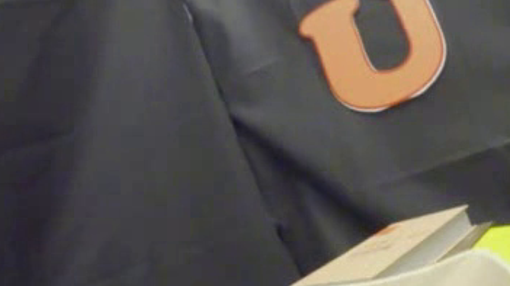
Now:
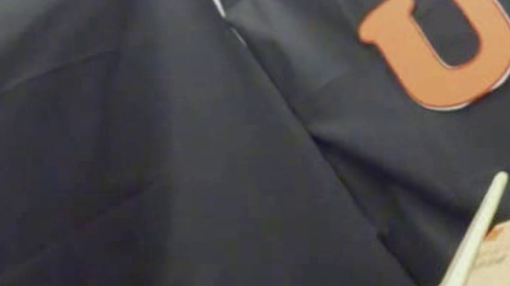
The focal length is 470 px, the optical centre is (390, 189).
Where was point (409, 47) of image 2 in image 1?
[343, 46]
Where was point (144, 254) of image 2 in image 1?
[42, 200]
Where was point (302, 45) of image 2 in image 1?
[244, 30]
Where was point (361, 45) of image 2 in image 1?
[298, 38]
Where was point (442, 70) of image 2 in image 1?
[368, 72]
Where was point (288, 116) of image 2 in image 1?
[212, 98]
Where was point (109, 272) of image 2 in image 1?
[6, 210]
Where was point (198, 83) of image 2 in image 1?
[138, 49]
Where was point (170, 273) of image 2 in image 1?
[62, 224]
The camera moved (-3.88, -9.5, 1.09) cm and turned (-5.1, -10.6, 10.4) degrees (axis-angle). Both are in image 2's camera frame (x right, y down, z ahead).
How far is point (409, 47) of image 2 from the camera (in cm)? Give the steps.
In image 1: (343, 46)
Lens distortion: too large to triangulate
Depth ≈ 95.2 cm
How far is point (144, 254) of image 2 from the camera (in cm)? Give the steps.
In image 1: (42, 200)
Lens distortion: too large to triangulate
Depth ≈ 93.4 cm
